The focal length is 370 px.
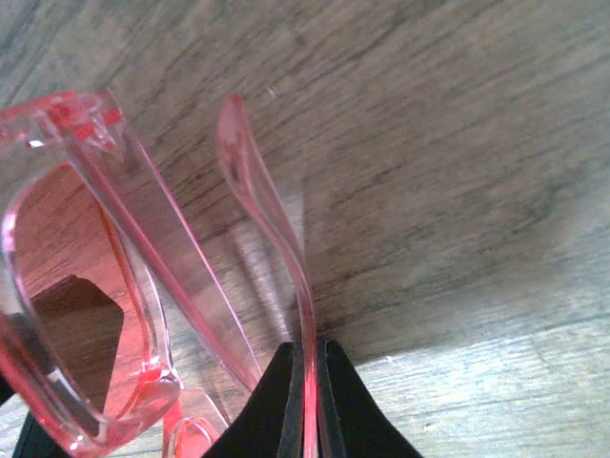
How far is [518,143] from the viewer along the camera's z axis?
0.191 ft

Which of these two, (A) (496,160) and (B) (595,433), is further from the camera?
(B) (595,433)

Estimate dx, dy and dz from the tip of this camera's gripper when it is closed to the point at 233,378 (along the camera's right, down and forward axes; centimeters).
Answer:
(-2.3, 1.0, 1.6)

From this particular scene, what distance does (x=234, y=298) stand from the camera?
9.4 centimetres

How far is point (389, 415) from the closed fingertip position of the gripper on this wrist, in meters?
0.029

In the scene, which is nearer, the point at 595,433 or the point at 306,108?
the point at 306,108

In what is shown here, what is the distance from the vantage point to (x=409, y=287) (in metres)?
0.078

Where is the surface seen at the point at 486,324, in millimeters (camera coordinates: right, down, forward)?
(39, 20, 78)

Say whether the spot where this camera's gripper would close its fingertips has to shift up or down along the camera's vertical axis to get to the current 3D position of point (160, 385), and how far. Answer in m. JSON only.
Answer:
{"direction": "down", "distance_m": 0.018}

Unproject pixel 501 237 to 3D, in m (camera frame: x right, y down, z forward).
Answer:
(0.036, 0.001, 0.067)

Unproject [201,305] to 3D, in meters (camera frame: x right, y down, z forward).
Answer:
(-0.027, 0.020, 0.097)

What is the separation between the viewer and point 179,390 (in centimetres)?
12.3

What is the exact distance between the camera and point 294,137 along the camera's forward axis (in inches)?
2.67

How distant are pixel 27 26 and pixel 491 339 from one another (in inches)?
4.43

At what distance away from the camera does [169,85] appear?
2.72 inches

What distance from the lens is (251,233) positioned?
0.268ft

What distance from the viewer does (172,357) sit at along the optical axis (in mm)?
114

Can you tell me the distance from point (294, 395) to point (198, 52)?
0.208ft

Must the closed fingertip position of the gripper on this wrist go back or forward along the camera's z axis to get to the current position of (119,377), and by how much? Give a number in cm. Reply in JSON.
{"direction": "forward", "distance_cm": 3.5}

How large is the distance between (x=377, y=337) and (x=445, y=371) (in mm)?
18

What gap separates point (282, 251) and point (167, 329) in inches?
1.95

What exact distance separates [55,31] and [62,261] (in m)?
0.063

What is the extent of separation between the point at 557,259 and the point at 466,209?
0.062 ft

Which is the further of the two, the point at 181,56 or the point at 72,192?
the point at 72,192

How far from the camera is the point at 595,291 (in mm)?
68
